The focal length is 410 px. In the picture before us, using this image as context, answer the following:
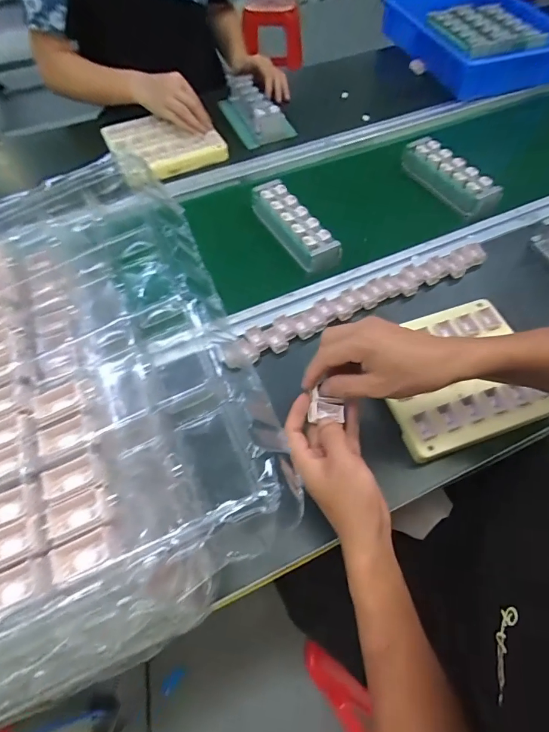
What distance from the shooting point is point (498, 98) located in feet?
3.025

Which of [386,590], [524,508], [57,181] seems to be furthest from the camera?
[524,508]

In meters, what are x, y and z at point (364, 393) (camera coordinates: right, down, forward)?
(0.088, 0.028, 0.387)

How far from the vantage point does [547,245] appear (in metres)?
0.656

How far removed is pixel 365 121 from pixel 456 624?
941mm

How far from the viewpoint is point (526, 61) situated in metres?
0.876

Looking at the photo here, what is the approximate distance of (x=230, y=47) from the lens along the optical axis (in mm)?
1106

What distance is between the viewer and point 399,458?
1.627ft

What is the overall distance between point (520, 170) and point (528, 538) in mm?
1032

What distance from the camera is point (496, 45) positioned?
876 mm

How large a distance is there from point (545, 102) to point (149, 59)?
926 millimetres

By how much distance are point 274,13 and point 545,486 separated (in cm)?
242.8

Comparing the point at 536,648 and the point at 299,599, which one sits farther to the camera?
the point at 299,599

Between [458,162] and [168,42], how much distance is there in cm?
69.8

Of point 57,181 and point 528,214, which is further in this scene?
point 528,214

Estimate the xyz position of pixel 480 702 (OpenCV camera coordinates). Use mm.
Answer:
(219, 359, 400)

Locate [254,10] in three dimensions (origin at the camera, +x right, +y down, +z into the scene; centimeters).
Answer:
(-8.8, -171.1, 209.6)

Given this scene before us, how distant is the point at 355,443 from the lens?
16.17 inches

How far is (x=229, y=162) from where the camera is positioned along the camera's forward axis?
32.48 inches

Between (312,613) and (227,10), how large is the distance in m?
1.337

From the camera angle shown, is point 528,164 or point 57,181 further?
point 528,164

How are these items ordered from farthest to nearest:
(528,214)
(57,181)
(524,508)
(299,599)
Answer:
(528,214)
(299,599)
(524,508)
(57,181)

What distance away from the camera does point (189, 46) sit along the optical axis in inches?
38.12
